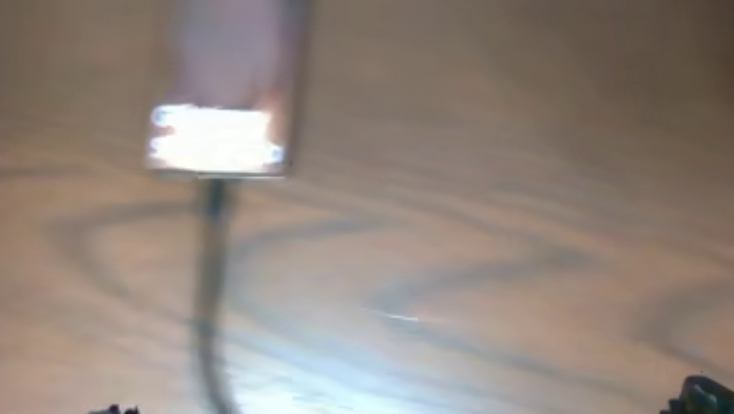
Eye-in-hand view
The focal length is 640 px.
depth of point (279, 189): 359 millimetres
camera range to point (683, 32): 333 millimetres
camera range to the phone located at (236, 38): 366 millimetres
